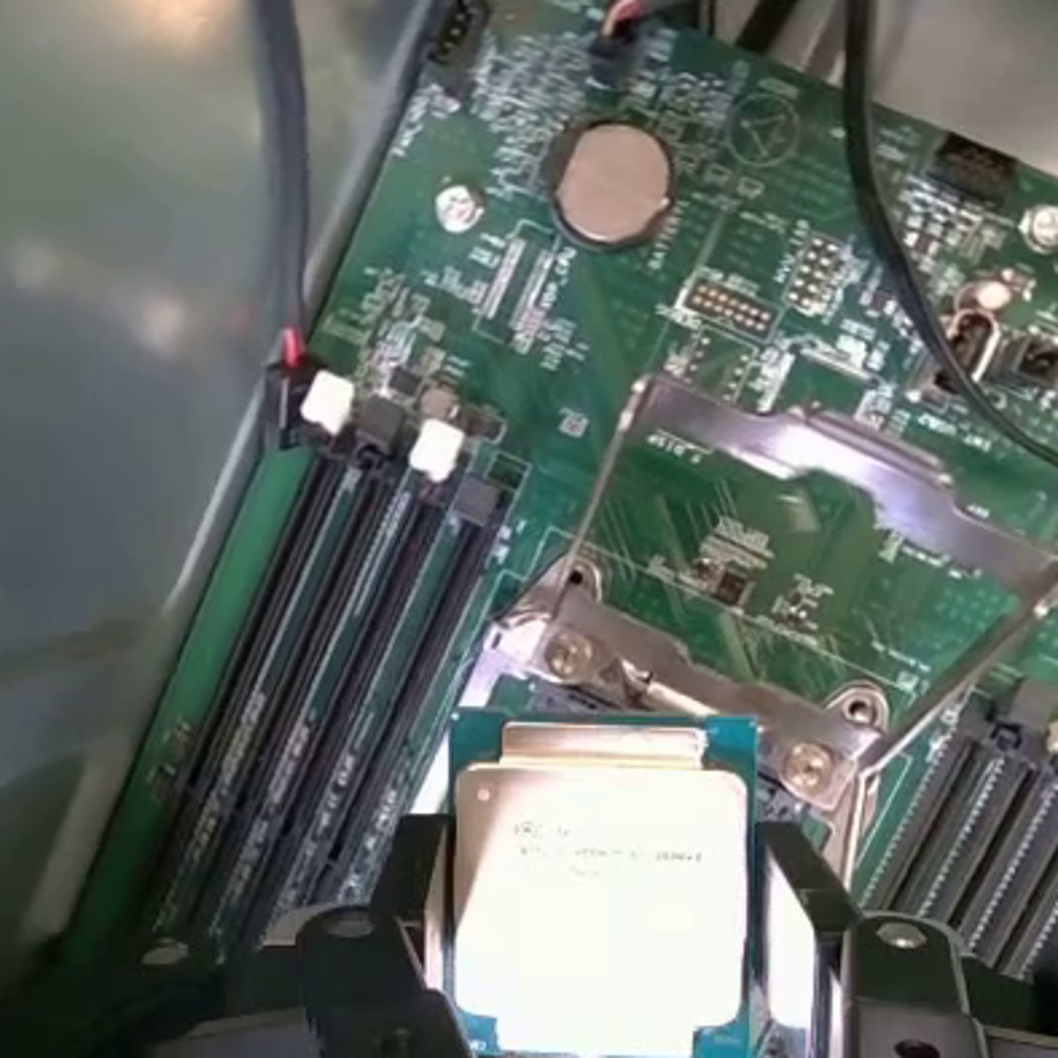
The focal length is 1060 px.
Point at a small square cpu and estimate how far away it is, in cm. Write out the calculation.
Position in the image: (602, 927)
Edges: (598, 1057), (606, 718)
Size in pixels = √((606 - 598)² + (1057 - 718)²) = 339 px
Actual size ≈ 4.4 cm
Depth = focal length × actual size / size in pixels = 1060 × 4.4 / 339 = 13.8 cm
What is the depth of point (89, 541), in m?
0.158
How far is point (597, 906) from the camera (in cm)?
13.9
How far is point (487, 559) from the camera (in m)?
0.196
